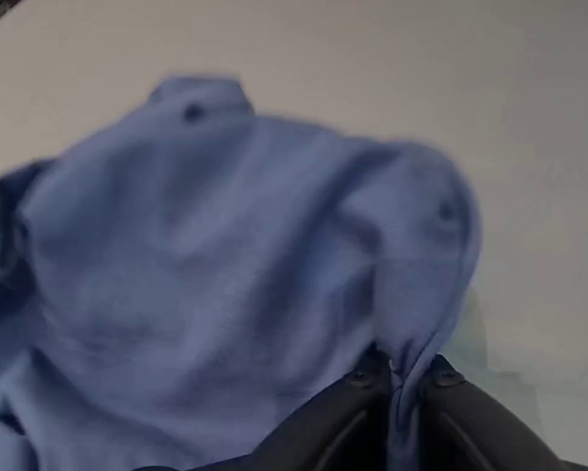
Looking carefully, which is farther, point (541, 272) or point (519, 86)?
point (519, 86)

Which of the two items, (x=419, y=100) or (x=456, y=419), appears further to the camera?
(x=419, y=100)

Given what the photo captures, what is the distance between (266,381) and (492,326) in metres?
0.11

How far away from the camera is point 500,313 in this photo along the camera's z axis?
14.4cm

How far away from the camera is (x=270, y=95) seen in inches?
9.42

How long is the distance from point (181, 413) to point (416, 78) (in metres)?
0.26

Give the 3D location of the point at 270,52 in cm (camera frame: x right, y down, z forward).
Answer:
(-2.8, -15.1, 26.8)

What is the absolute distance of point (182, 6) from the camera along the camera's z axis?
0.35 metres

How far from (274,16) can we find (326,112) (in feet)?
0.52

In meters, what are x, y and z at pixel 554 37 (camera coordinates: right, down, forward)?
(0.260, -0.216, 0.248)

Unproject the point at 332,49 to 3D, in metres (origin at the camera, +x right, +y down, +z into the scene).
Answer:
(0.024, -0.153, 0.259)

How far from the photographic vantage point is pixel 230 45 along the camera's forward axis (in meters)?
0.28

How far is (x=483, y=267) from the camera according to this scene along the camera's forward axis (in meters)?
0.16

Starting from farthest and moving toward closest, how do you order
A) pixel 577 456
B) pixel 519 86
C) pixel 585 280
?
1. pixel 519 86
2. pixel 585 280
3. pixel 577 456

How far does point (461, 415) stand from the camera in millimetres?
67

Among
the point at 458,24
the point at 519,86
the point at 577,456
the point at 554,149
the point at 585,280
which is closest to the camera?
the point at 577,456

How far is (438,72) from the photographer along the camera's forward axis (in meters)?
0.23

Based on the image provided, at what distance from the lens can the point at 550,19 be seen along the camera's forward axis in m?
0.27

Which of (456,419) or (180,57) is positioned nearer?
(456,419)

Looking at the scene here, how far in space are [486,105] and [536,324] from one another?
16.1 centimetres

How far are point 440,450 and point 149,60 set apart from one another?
0.36 m

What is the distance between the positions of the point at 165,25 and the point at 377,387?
1.303ft

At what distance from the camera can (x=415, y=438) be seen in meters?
0.08
